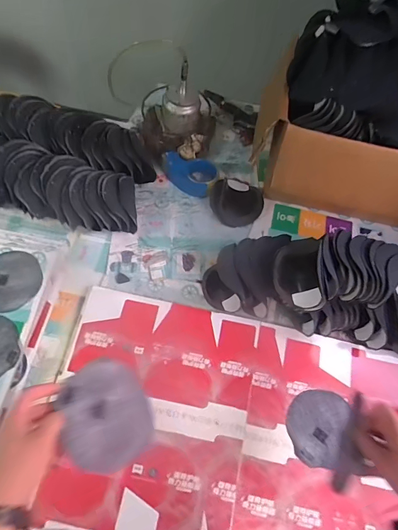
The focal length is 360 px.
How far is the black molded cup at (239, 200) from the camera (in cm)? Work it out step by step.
Opposite edges: (209, 202), (264, 202)
True size: about 14.5 cm
Size in the image = 264 - 209 = 55 px
Depth = focal length * true size / size in the image = 360 * 14.5 / 55 = 94.9 cm
